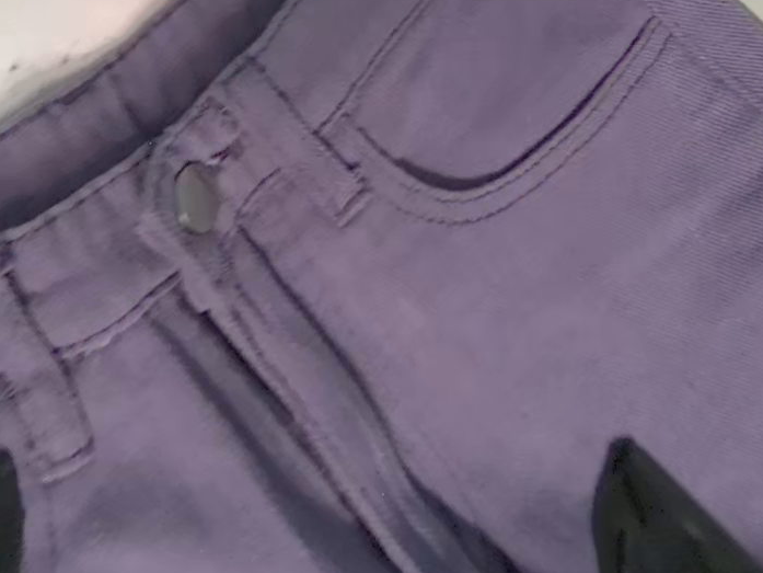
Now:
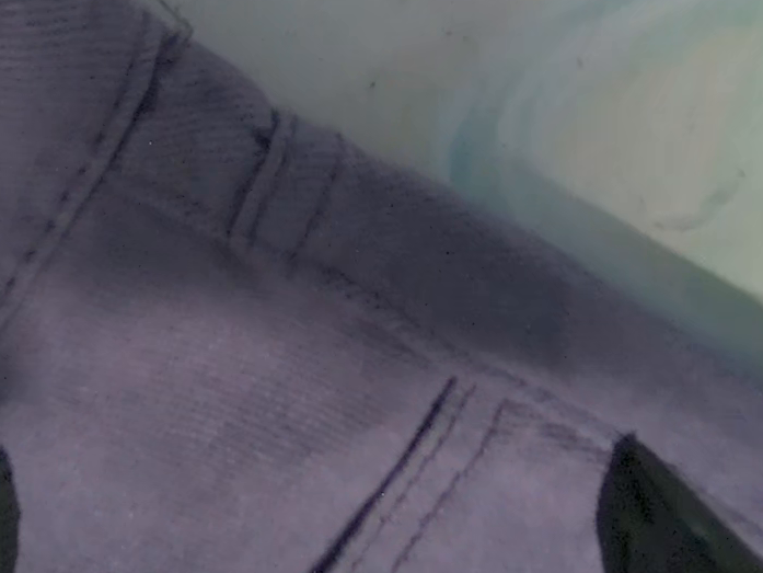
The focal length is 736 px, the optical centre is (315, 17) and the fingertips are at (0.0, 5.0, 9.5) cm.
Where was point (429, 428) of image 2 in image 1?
[638, 40]
